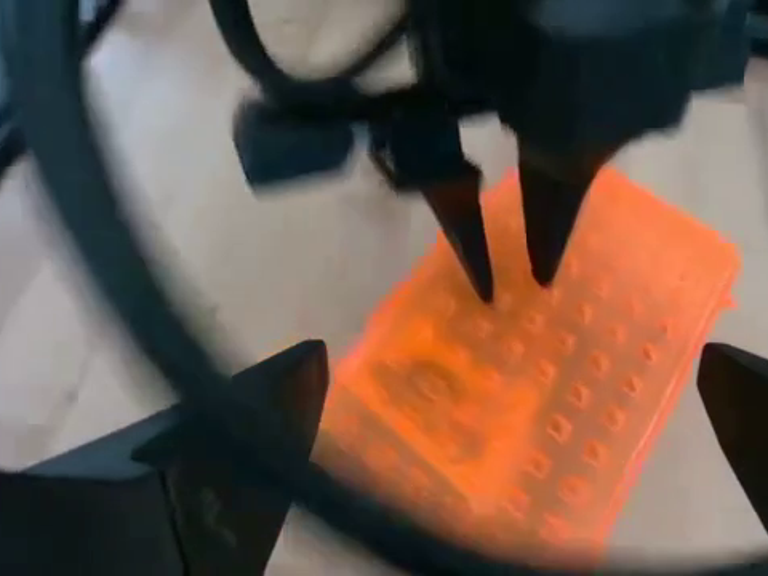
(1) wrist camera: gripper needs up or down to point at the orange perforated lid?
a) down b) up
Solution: a) down
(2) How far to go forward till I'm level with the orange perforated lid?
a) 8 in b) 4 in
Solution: b) 4 in
